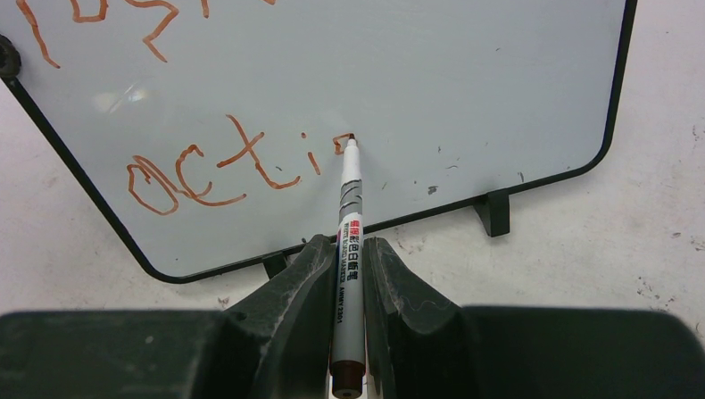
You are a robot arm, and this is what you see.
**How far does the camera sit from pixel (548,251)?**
approximately 0.251m

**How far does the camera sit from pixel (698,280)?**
approximately 0.232m

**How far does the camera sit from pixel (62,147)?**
approximately 0.188m

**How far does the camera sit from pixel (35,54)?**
approximately 0.164m

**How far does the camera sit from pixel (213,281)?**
approximately 0.268m

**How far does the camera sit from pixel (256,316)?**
approximately 0.072m

